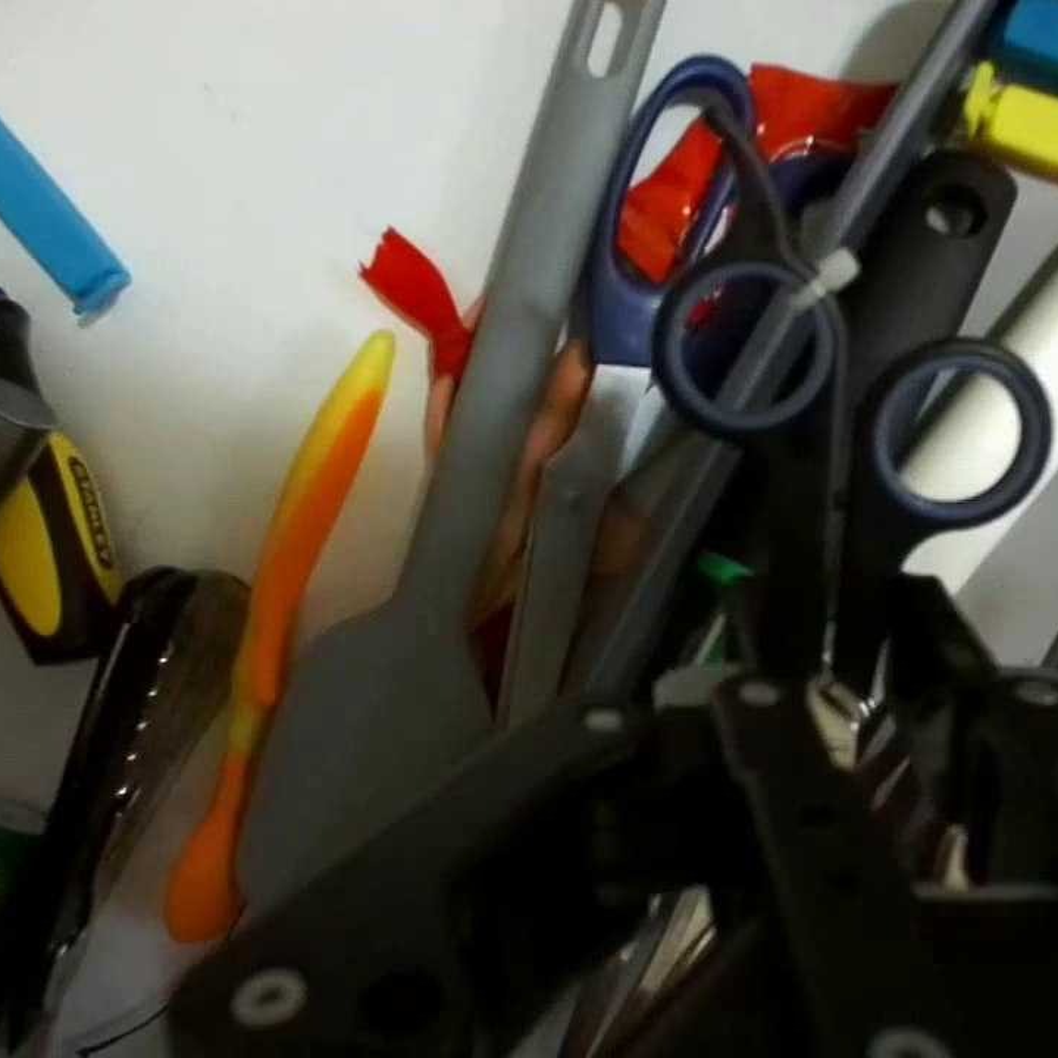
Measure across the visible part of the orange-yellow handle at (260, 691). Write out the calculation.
Real size ≈ 15.9 cm
Edge pixels: (191, 943), (355, 354)
Size in the image = √((355 − 191)² + (943 − 354)²) = 611 px
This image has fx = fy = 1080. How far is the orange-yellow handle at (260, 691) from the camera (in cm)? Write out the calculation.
Depth = focal length × real size ÷ size in the image = 1080 × 15.9 ÷ 611 = 28.1 cm
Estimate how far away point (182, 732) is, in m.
0.28
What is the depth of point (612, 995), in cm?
26.9
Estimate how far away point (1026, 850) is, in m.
0.11
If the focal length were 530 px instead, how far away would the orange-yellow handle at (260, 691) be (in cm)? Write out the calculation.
Depth = focal length × real size ÷ size in the image = 530 × 15.9 ÷ 611 = 13.8 cm
